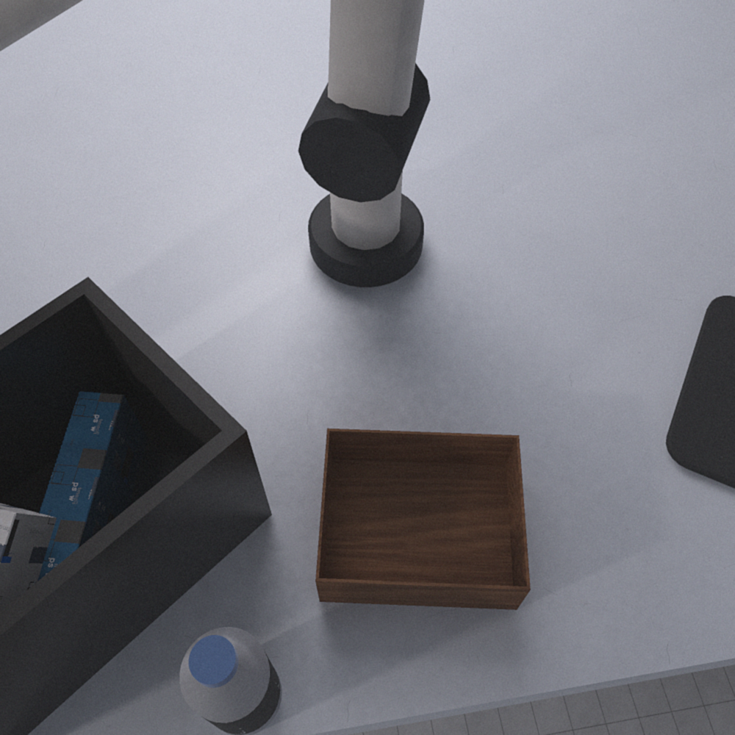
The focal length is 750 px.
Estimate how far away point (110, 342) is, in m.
0.660
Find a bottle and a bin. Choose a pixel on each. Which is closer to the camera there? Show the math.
Bottle: at (231, 681), depth ≈ 48.9 cm
Bin: at (422, 520), depth ≈ 68.1 cm
Depths: 48.9 < 68.1
Closer to the camera: bottle
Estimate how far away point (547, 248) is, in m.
0.853
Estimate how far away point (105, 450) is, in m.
0.623
